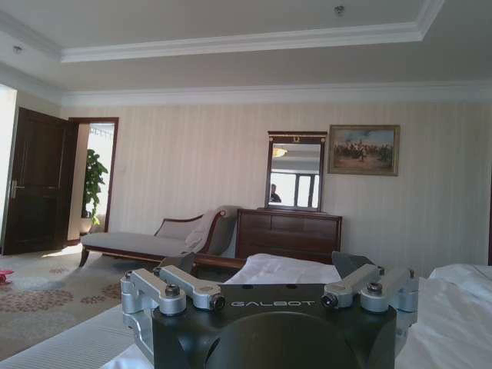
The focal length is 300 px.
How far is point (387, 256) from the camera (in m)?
3.464
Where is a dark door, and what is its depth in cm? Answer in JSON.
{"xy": [34, 180], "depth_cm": 422.7}
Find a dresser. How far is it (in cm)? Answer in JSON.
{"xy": [289, 234], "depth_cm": 330.1}
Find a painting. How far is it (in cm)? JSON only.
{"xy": [363, 150], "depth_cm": 361.0}
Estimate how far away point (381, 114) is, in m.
3.592
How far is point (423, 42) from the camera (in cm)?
269.0
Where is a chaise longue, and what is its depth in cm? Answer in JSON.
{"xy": [154, 239], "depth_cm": 384.1}
